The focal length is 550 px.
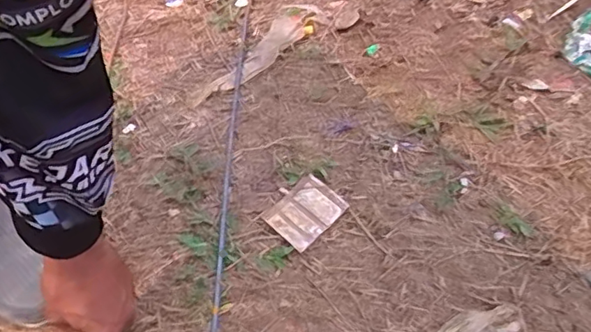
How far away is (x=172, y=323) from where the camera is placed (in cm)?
54.4

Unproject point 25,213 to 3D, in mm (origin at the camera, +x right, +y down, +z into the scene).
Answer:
(-184, 32, 362)

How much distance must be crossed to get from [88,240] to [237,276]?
0.616 ft

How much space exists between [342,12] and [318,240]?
367mm

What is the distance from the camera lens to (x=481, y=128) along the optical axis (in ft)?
2.26

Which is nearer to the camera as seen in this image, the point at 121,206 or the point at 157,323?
the point at 157,323

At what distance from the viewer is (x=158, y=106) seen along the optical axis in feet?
2.36

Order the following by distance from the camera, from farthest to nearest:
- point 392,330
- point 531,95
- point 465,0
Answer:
point 465,0 > point 531,95 > point 392,330

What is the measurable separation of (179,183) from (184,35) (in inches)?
10.78

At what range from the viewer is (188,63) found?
0.76 metres

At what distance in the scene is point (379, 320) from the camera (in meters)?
0.55

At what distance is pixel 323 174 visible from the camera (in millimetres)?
646

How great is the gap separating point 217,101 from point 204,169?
11.7cm

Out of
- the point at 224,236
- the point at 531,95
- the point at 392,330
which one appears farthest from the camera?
the point at 531,95

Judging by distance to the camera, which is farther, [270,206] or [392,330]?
[270,206]

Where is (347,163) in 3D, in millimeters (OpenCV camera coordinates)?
(62, -3, 659)

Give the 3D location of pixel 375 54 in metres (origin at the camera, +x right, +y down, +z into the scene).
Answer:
(0.111, -0.158, 0.777)

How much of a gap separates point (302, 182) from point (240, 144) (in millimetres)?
97

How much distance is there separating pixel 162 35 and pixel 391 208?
423 millimetres

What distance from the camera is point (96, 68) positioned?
32.8 cm

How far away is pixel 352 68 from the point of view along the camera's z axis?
2.473 feet

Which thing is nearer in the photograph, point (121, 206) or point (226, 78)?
point (121, 206)

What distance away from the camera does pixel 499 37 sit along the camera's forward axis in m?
0.78
